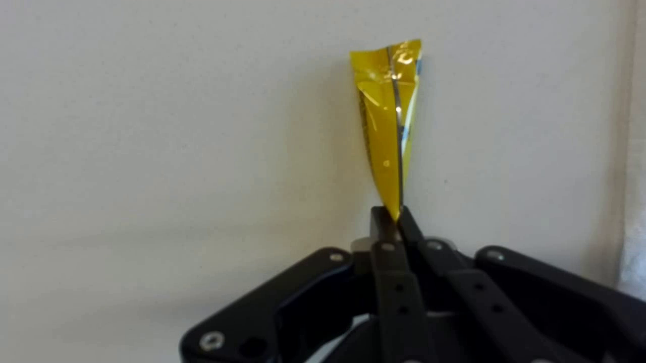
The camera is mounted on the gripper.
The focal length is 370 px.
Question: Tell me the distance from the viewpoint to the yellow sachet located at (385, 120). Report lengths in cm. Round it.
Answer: Approximately 15 cm.

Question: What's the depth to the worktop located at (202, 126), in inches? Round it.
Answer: The depth is 6 in.

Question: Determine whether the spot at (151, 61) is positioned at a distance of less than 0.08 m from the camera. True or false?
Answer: False.

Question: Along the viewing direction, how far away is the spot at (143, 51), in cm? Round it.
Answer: Depth: 15 cm.

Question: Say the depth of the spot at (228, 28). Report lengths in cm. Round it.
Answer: Around 15 cm.

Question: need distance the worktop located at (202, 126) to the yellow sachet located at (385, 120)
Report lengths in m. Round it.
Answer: I'd say 0.08 m.

